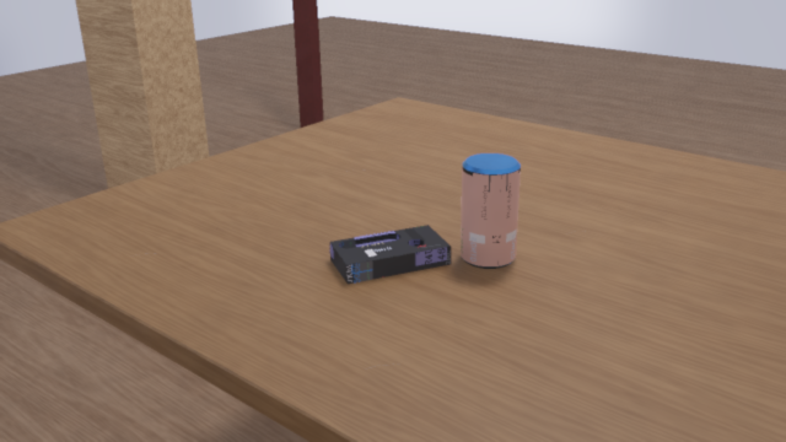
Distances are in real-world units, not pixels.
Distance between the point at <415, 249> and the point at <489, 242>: 8.5 centimeters
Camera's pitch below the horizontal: 23°
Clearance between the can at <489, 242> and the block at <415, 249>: 1.5 centimeters
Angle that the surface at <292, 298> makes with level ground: 0°
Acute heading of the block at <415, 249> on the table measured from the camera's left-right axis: 21°
